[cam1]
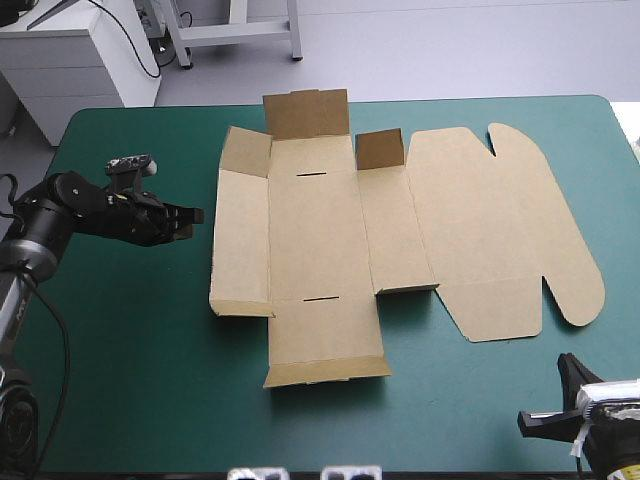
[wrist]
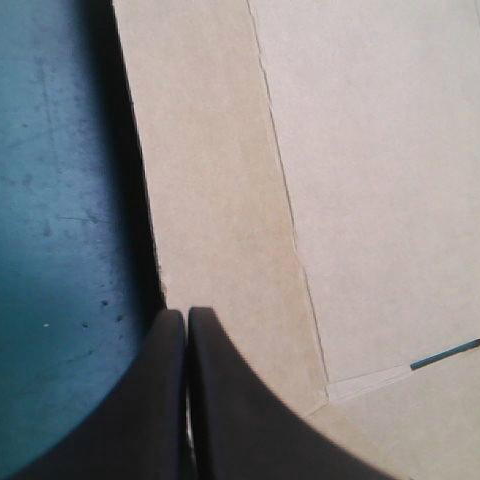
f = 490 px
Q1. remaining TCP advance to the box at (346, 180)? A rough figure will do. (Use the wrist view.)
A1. around 7 in

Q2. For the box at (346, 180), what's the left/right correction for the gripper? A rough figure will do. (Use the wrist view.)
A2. 4 in to the right

